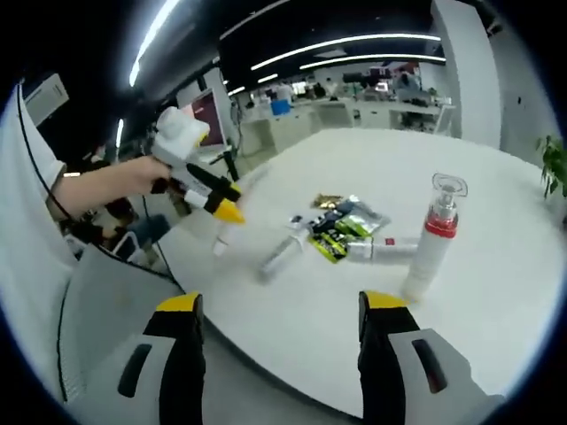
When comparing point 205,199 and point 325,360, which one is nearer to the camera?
point 325,360

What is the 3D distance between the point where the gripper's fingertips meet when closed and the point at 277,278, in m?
0.178

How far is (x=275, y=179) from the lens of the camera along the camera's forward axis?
0.633 metres

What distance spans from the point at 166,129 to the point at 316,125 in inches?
98.74

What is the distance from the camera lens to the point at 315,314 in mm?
227

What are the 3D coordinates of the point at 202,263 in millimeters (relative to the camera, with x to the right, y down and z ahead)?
(-168, 108, 373)

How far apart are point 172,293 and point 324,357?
307 millimetres

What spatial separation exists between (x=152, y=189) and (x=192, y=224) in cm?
29.5

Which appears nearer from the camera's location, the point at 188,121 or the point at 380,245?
the point at 188,121

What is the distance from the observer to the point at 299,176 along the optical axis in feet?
1.988

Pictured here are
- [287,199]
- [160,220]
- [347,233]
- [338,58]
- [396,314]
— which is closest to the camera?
[396,314]

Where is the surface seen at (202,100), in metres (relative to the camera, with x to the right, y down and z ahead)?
(-0.299, -0.436, 0.583)

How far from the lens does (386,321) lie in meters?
0.068

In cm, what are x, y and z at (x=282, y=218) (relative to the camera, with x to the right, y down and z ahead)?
(0.5, 1.0, 43.5)

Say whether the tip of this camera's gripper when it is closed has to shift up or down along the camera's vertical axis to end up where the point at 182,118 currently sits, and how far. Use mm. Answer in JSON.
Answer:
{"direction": "up", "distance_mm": 183}

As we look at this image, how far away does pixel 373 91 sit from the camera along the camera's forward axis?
3.101m

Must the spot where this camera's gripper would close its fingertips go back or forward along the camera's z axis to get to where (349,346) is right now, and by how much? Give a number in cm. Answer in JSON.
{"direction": "forward", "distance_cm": 4.7}

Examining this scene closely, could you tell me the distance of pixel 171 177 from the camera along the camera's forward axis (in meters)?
0.237

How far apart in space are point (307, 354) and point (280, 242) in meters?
0.224

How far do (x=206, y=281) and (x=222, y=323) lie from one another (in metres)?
0.106

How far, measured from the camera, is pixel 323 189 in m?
0.497

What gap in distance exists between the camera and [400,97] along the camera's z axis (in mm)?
2414

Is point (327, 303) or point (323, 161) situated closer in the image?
point (327, 303)

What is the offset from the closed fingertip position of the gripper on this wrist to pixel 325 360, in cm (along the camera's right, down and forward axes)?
(4.3, 12.0, 4.1)

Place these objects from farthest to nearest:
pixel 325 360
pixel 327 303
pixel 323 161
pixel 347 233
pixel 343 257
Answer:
pixel 323 161 → pixel 347 233 → pixel 343 257 → pixel 327 303 → pixel 325 360

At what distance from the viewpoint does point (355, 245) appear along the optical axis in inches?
10.92

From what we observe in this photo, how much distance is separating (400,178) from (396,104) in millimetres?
2651
